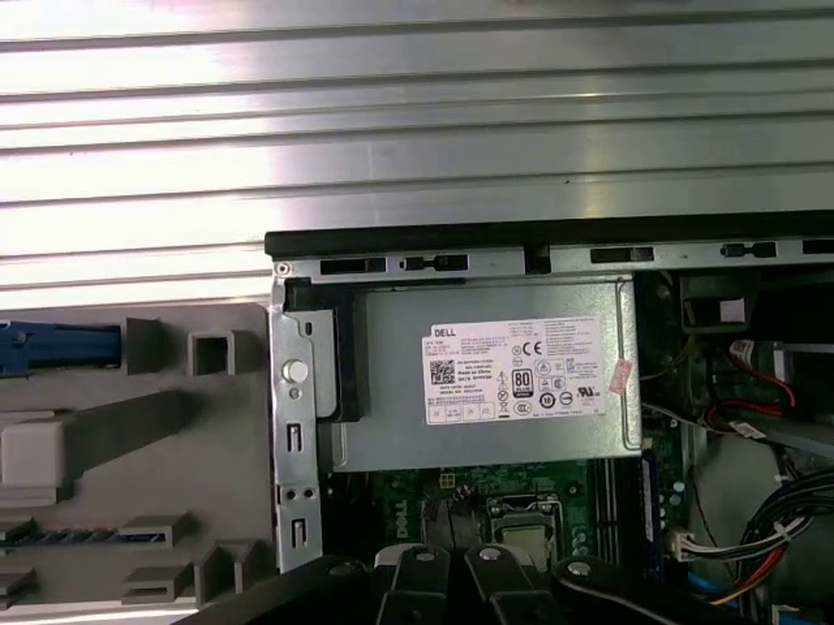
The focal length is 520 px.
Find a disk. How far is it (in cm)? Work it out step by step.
Position in the image: (59, 344)
Edge pixels: (61, 324), (61, 367)
Size in pixels = 367 − 324 = 43 px
Actual size ≈ 2.4 cm
Depth = focal length × actual size ÷ size in pixels = 520 × 2.4 ÷ 43 = 29.0 cm
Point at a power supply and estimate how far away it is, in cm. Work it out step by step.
Position in the image: (482, 378)
Edge pixels: (362, 378), (617, 364)
Size in pixels = √((617 − 362)² + (378 − 364)²) = 255 px
Actual size ≈ 11.0 cm
Depth = focal length × actual size ÷ size in pixels = 520 × 11.0 ÷ 255 = 22.4 cm
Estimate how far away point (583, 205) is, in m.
0.38
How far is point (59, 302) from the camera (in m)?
0.37
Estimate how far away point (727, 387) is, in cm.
36.3
